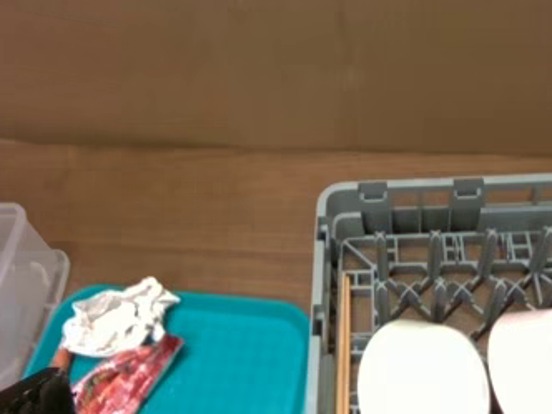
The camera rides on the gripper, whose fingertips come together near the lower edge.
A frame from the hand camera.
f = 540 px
fingertip-to-white bowl seen at 421,379 lateral offset - Right 7 centimeters
camera-to-white bowl seen at 421,379 distance - 42 centimeters
